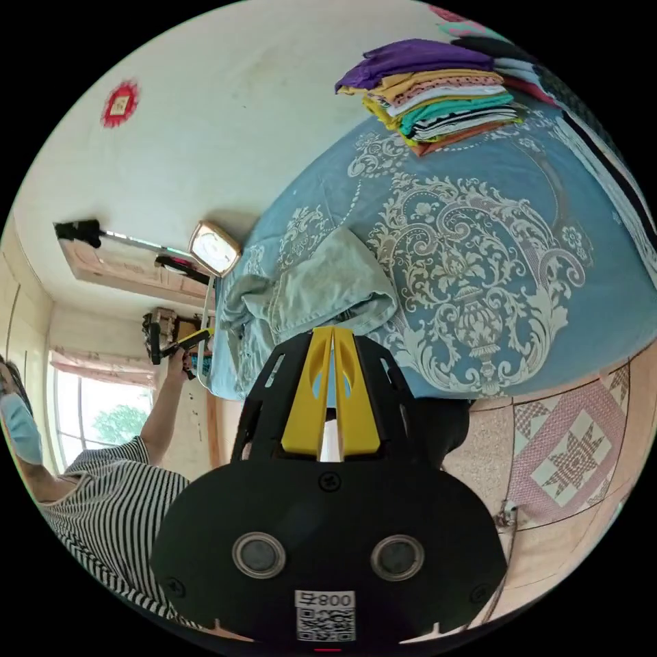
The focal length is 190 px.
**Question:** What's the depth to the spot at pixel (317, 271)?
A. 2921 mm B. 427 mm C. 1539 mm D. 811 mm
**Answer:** B

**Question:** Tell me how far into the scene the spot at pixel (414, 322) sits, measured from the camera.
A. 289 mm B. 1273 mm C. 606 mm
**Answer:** A

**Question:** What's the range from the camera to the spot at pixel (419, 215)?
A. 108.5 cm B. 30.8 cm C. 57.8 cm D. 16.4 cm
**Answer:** B

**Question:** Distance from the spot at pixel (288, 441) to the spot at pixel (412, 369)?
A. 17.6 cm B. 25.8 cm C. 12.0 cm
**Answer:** B

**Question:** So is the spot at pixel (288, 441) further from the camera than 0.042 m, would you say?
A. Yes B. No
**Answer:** A

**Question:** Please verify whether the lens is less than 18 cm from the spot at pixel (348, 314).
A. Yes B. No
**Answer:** B

